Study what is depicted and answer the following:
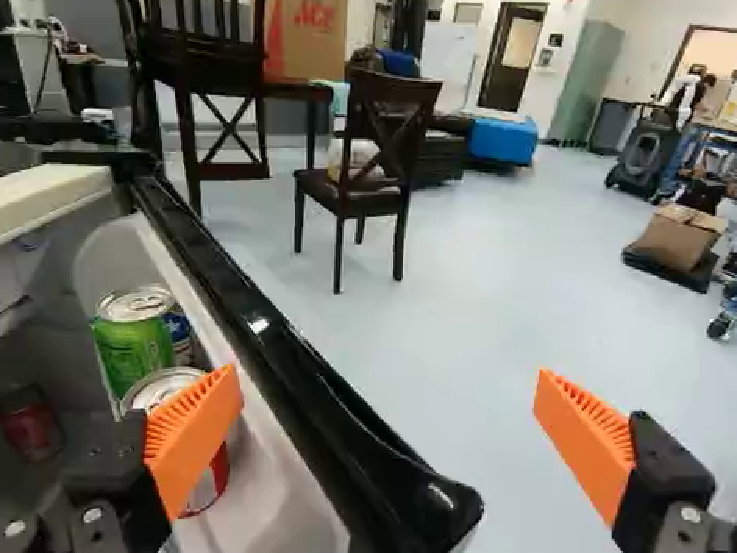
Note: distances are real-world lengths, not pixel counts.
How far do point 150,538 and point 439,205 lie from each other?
3.006 m

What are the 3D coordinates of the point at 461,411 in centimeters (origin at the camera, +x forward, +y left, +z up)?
(119.7, -30.9, -44.9)

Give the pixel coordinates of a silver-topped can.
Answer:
[164,394]

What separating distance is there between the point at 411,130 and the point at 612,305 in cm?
142.8

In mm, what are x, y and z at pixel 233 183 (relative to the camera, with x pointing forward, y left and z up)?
(2861, 990, 681)

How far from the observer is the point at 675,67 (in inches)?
196.20

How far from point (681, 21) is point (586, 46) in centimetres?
120.9

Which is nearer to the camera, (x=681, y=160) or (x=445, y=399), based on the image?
(x=445, y=399)

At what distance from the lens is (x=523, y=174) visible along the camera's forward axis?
4247mm

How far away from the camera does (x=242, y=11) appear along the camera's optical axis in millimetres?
2232

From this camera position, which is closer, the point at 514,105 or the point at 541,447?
the point at 541,447

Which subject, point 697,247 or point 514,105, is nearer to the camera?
point 697,247

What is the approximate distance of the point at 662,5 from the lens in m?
4.987

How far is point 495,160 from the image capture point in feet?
13.038

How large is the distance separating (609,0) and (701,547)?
7291mm

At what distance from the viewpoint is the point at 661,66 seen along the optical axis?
16.899ft

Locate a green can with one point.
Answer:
(131,341)

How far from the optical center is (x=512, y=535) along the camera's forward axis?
86.9 centimetres

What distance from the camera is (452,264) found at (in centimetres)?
210.6
